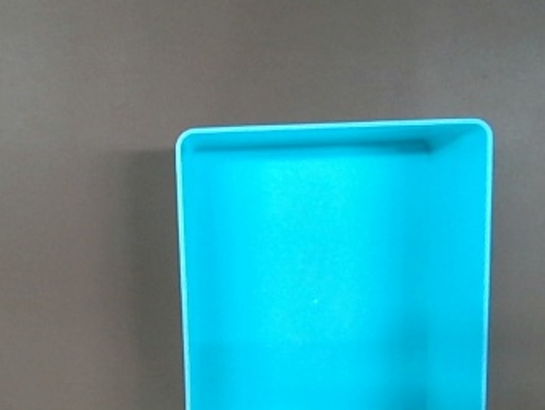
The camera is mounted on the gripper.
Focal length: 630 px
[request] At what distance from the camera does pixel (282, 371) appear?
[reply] 60 cm
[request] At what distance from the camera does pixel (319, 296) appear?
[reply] 60 cm
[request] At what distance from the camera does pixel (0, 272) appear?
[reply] 55 cm
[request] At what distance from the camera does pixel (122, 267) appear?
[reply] 57 cm
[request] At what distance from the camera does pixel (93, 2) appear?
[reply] 55 cm
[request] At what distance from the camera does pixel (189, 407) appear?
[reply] 47 cm
